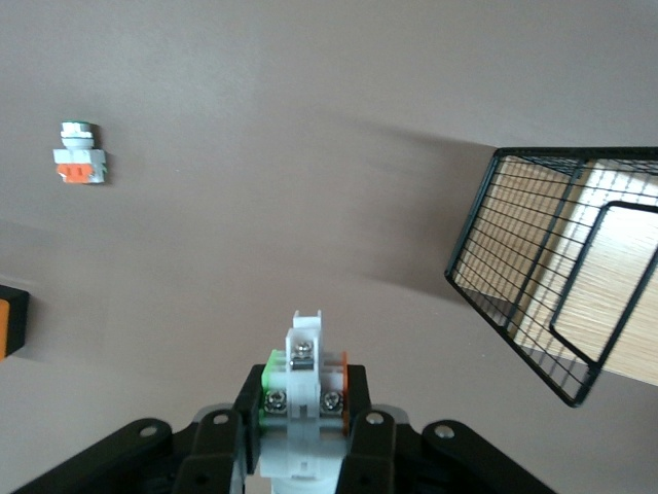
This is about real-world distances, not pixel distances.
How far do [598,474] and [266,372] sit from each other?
2.045 feet

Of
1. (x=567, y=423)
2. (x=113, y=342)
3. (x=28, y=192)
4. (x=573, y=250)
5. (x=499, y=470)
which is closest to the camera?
(x=499, y=470)

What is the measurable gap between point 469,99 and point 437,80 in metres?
0.04

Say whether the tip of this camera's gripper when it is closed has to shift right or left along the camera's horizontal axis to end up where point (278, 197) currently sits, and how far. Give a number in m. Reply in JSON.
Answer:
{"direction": "left", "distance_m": 0.050}

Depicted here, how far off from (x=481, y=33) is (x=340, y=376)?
0.41 meters

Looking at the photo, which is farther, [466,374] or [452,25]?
[466,374]

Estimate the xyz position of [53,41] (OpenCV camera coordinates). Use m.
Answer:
(-0.284, -0.214, 0.404)

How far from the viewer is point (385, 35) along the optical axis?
40.6cm

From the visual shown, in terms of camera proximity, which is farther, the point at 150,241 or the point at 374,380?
the point at 374,380

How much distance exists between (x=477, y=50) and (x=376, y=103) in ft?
0.38

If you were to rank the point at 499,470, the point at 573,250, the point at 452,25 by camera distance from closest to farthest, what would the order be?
the point at 499,470 < the point at 573,250 < the point at 452,25

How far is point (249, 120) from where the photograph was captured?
426mm

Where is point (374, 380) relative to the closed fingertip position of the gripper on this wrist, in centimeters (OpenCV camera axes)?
(6.4, 10.1, 34.2)

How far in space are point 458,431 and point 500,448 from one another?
1.686 ft

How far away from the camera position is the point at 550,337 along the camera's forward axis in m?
0.28

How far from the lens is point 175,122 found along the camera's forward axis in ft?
1.40

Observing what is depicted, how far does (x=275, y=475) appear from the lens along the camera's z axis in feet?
0.44

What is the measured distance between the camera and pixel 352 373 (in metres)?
0.15

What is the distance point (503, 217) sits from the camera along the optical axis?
15.80 inches

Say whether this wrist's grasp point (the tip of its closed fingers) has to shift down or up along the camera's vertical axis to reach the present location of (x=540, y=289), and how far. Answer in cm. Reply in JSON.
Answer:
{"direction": "up", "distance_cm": 3.3}

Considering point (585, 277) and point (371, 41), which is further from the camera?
point (371, 41)

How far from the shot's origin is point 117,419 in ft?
1.70

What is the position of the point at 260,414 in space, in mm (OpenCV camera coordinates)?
(-25, 57, 138)

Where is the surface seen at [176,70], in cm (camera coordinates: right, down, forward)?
(-16.2, -18.8, 41.2)

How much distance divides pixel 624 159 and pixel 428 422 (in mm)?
397

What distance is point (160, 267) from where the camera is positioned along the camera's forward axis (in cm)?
46.6

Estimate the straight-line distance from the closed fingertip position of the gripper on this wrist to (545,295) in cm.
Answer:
21.5
